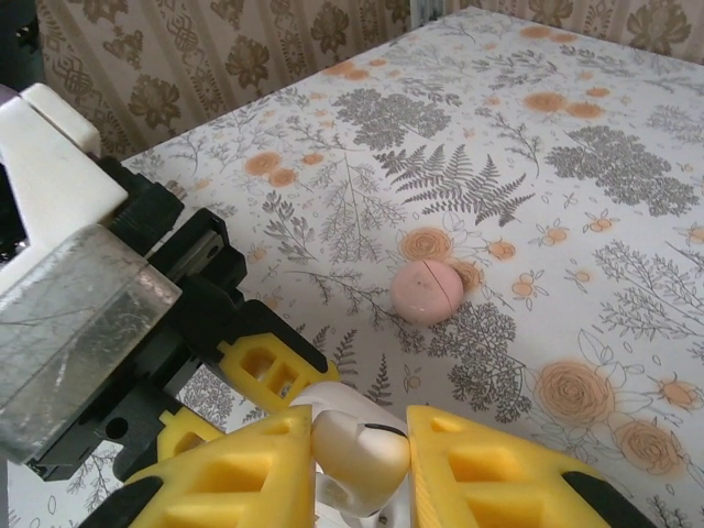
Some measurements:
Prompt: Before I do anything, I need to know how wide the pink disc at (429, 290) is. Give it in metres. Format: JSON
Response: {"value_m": 0.048}

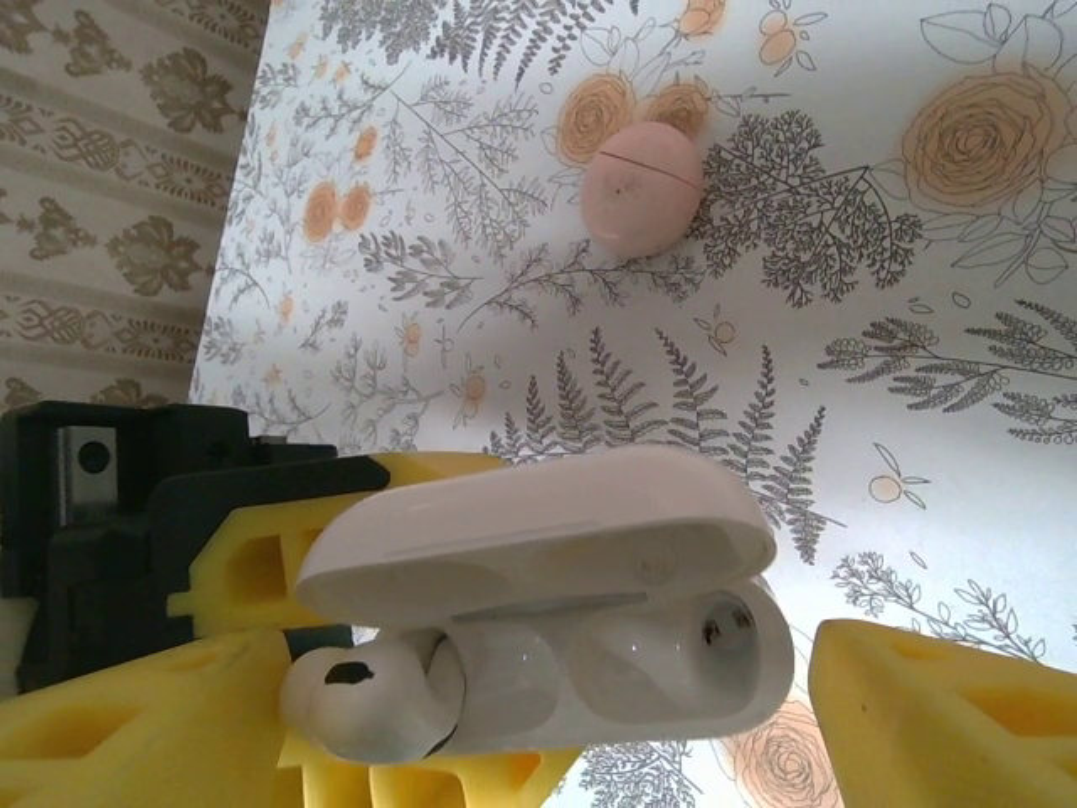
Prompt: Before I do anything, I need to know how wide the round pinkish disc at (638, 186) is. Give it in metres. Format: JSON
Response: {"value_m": 0.047}

